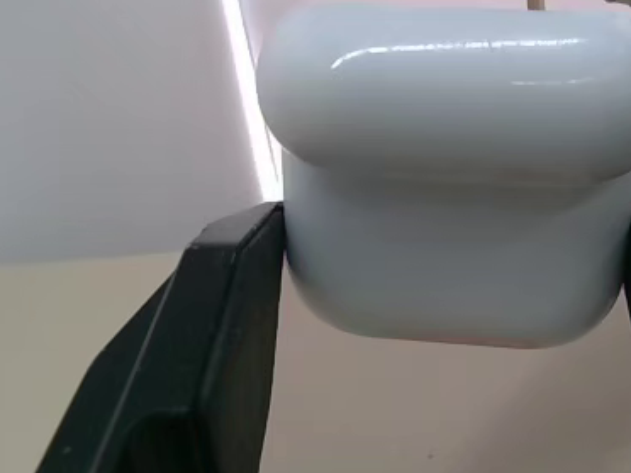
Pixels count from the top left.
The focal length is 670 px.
> What distance is the point at <363, 172> from the camera at, in inches?
3.4
> What is the distance between the camera and the point at <592, 105>, in inches?
2.8
> Straight-line distance, the point at <575, 326> to the point at <618, 133>, in inches?
1.2
> Quick one: the point at <336, 219> nearer the lens than the point at <618, 133>? (Y/N)
N
> Estimate, in the real 3D scene, the distance from the point at <592, 105> to the point at <567, 19>. Measure in inches.
0.5
